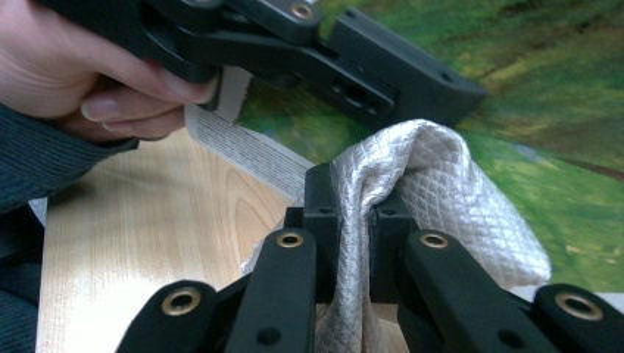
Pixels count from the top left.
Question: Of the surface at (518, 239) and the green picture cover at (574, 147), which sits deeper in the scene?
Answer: surface at (518, 239)

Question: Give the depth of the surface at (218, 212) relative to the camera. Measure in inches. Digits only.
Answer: 8.8

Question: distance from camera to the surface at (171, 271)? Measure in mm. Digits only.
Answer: 197

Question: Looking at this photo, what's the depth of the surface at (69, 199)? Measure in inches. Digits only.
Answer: 8.8

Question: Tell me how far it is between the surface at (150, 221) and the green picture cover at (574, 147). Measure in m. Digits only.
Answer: 0.225

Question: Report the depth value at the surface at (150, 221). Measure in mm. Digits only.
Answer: 216

